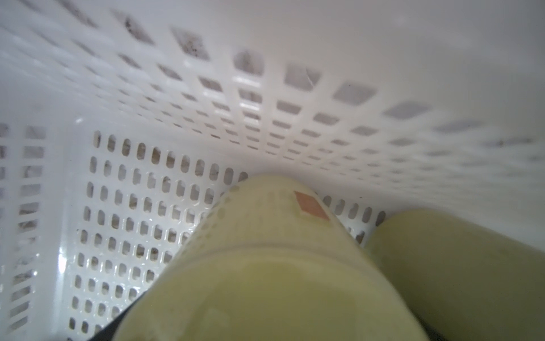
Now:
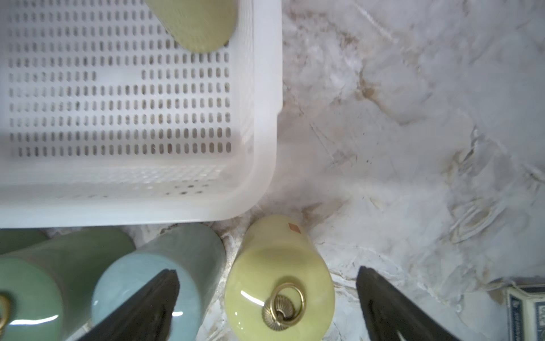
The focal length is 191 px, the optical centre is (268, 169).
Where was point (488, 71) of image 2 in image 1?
out of view
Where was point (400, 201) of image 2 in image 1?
out of view
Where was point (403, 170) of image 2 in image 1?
out of view
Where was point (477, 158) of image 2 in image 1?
out of view
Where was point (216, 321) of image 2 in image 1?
out of view
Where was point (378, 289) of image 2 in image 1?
on the gripper
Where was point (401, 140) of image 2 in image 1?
out of view
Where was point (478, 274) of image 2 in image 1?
out of view
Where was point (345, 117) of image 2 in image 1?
out of view
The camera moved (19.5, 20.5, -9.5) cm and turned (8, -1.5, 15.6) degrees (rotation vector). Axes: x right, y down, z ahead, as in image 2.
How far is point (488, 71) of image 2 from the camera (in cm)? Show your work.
Same point in image 1: out of view, so can't triangulate
Estimated depth ≈ 21.9 cm
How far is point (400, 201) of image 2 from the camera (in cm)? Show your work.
Same point in image 1: out of view, so can't triangulate
Estimated depth ≈ 22.0 cm
